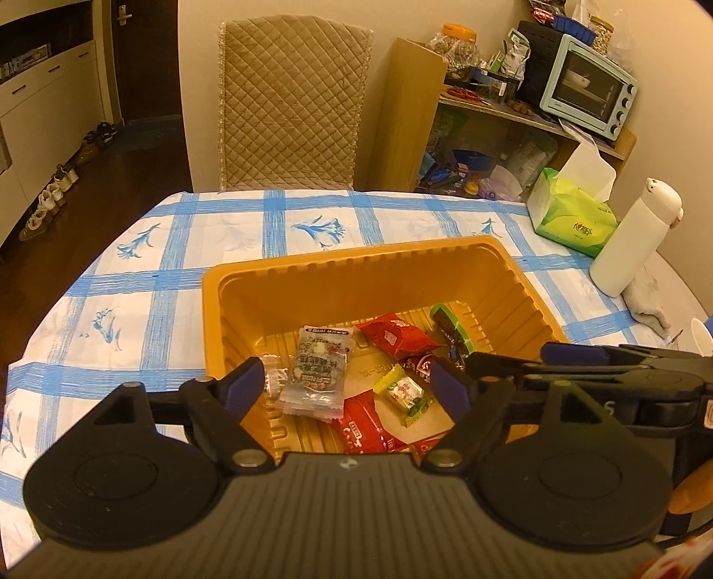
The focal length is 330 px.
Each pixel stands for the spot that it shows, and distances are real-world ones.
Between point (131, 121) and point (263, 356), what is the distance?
10.259 feet

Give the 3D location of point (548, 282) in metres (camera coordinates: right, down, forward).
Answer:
(0.264, 0.001, 0.384)

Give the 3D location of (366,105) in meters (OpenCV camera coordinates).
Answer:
(0.066, -0.651, 1.102)

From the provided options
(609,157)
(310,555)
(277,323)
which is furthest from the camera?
(609,157)

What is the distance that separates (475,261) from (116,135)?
2.978m

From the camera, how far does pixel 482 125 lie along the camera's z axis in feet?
3.877

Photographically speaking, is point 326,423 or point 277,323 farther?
point 277,323

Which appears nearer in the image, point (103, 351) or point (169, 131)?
point (103, 351)

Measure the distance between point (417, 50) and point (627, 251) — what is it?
774 mm

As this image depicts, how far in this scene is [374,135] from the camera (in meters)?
1.194

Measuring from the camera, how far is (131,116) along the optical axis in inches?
87.69

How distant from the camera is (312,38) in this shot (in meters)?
0.742

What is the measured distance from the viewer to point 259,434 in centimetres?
20.5

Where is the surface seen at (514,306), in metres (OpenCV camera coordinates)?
(0.155, 0.023, 0.283)

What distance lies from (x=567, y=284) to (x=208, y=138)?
4.021 feet

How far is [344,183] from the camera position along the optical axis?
1.078 metres

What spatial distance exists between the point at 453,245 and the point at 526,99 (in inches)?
39.04

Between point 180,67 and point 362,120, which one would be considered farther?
point 362,120

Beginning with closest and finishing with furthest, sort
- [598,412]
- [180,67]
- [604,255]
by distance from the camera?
[598,412] < [604,255] < [180,67]

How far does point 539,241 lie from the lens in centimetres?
44.4

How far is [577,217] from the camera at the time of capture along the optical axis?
408 millimetres

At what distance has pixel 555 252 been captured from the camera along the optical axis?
43.4cm

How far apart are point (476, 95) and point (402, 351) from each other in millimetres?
864
